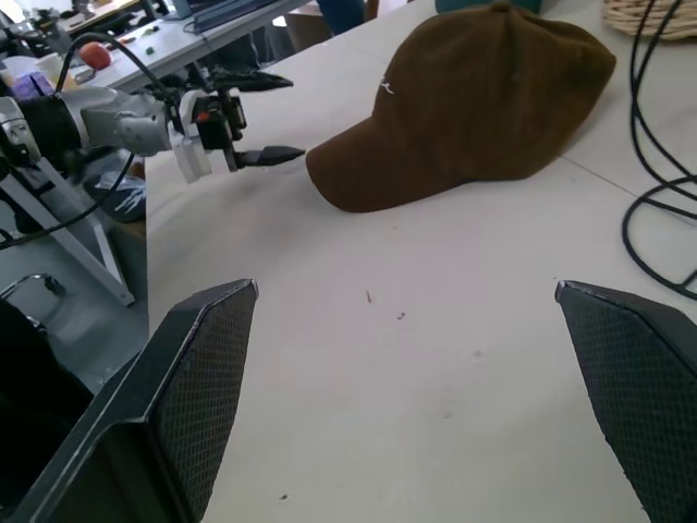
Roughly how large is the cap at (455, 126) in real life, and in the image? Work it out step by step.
Physical size ≈ 21.7 cm
Opposite edges: (386, 208), (547, 20)
Size in the image = sqrt((547 - 386)^2 + (208 - 20)^2) = 248 px
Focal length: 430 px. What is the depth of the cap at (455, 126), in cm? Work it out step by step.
Distance from the camera = focal length * physical size / size in the image = 430 * 21.7 / 248 = 37.6 cm
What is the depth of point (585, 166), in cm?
37.0
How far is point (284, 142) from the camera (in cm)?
55.6
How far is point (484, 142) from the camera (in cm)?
37.4
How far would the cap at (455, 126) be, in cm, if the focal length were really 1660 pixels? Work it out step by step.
Distance from the camera = focal length * physical size / size in the image = 1660 * 21.7 / 248 = 145.2 cm
